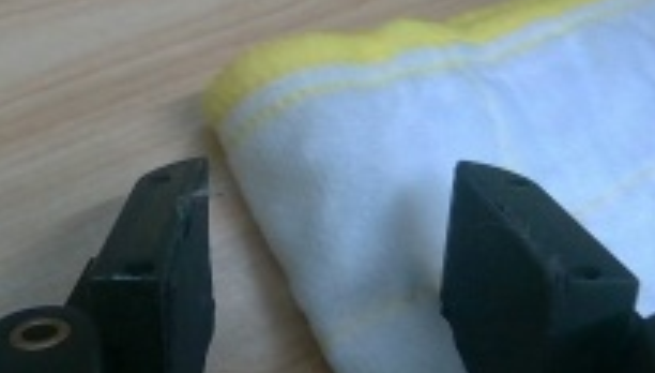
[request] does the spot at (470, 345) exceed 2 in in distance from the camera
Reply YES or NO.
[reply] YES.
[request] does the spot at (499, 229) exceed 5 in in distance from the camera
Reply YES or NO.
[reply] NO.
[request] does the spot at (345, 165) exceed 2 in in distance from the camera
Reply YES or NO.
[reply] YES.
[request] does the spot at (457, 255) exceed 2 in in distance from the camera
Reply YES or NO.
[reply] YES.
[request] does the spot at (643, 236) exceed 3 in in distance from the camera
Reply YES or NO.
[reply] YES.
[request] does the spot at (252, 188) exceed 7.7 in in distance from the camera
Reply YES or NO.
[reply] NO.
